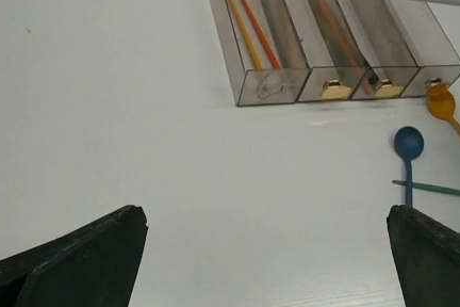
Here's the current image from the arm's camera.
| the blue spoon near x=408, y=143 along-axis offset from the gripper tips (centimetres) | 27.3 |
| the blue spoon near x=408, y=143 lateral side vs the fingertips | right |
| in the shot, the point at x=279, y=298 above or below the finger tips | below |
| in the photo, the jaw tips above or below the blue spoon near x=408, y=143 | below |
